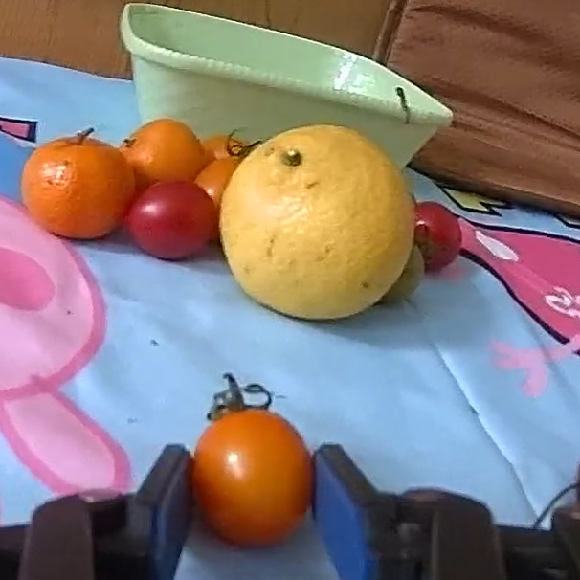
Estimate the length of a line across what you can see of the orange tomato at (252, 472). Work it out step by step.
Actual size ≈ 3.0 cm
Edge pixels: (252, 409), (252, 547)
Apparent size = 547 - 409 = 138 px
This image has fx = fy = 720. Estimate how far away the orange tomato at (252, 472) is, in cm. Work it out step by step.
Depth = focal length × actual size / apparent size = 720 × 3.0 / 138 = 15.7 cm
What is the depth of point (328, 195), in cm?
21.3
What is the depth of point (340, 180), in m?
0.214
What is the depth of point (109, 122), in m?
0.358
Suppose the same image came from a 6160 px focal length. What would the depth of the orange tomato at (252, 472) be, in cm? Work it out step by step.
Depth = focal length × actual size / apparent size = 6160 × 3.0 / 138 = 133.9 cm
